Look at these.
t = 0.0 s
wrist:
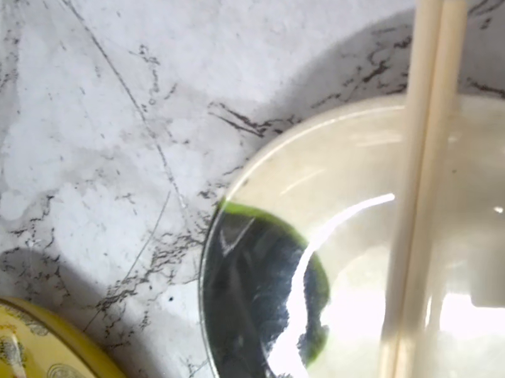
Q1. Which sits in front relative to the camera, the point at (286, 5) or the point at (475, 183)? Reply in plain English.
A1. Going with the point at (475, 183).

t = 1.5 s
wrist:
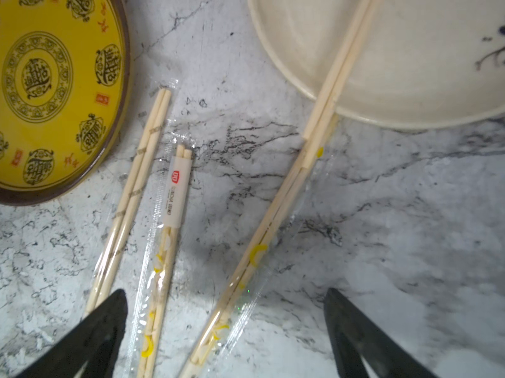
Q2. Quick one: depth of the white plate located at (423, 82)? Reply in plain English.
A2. Around 11.4 cm.

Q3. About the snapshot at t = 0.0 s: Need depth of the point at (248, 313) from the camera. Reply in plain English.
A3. 14.0 cm from the camera.

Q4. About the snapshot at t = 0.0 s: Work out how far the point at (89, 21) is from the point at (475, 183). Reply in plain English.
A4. roughly 13.6 cm

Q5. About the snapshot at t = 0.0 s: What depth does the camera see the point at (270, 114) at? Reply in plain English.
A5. Its depth is about 12.7 cm.

